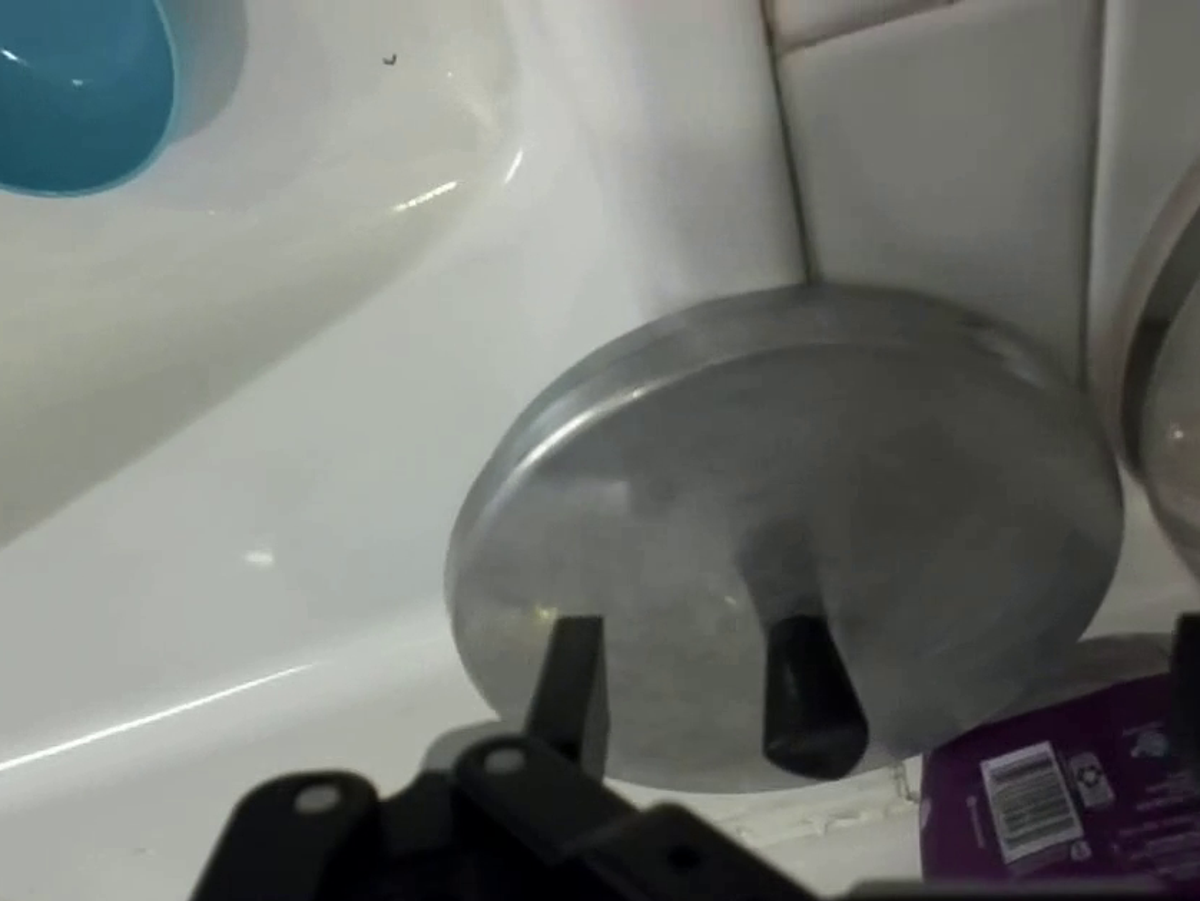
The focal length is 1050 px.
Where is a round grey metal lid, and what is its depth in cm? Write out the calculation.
Location: (808, 470)
Edge pixels: (452, 612), (1111, 462)
Size in pixels = sqrt((1111 - 452)**2 + (612 - 462)**2) = 676 px
True size ~ 14.3 cm
Distance = focal length * true size / size in pixels = 1050 * 14.3 / 676 = 22.2 cm
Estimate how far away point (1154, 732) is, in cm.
27.6
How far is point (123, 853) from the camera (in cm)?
31.2
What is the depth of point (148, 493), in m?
0.339
